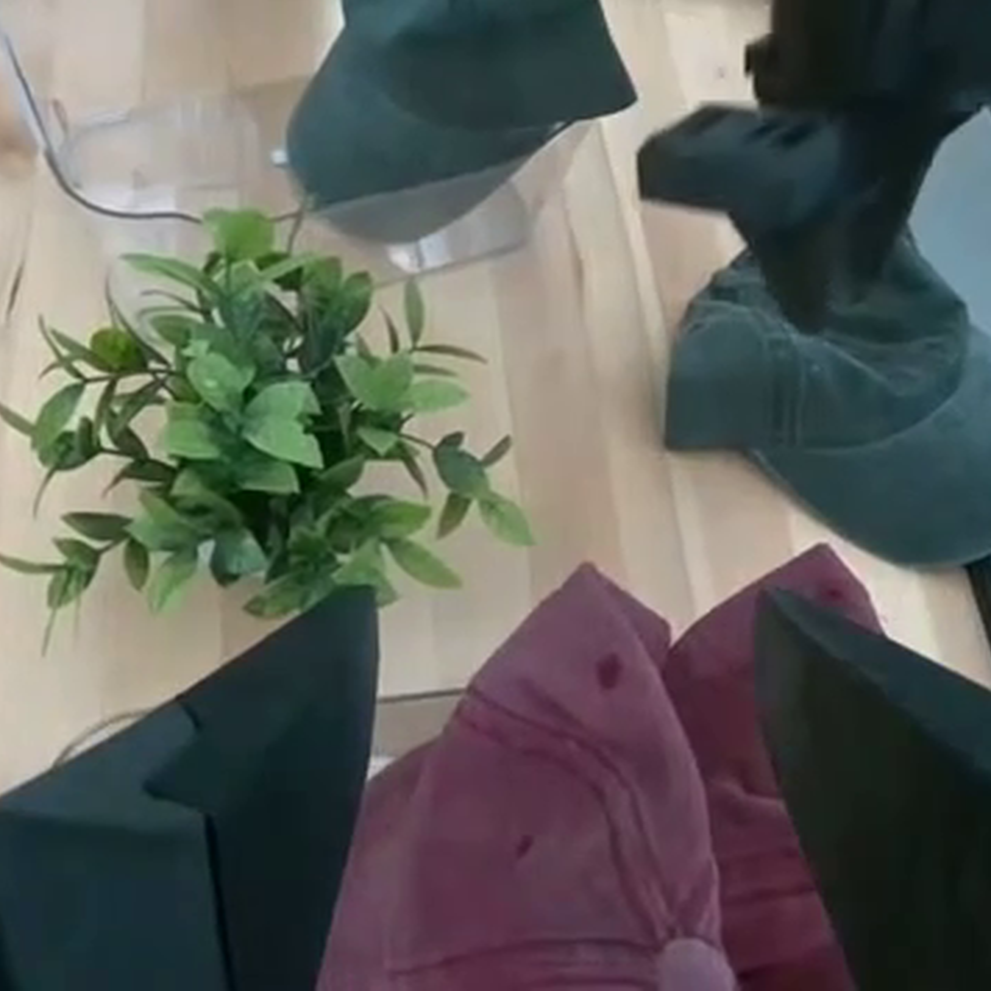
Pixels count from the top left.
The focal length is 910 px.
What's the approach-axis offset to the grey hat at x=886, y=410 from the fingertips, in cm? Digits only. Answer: 33.8
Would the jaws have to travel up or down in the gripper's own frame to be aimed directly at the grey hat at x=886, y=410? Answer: down
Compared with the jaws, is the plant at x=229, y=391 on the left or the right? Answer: left
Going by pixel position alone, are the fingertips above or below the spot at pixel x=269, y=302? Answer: Below
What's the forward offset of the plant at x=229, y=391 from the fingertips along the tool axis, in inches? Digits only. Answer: 6.6
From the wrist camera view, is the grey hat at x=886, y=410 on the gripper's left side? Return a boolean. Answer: False
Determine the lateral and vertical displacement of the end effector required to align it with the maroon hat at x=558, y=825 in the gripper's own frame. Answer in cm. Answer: right 0.9; down 11.5
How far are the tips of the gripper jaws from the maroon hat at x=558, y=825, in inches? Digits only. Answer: 6.1
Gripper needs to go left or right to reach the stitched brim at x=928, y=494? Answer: right
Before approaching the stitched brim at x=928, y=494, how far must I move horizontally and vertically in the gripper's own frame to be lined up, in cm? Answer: right 21.4; down 10.7
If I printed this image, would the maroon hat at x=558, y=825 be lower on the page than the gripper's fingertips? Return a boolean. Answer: True
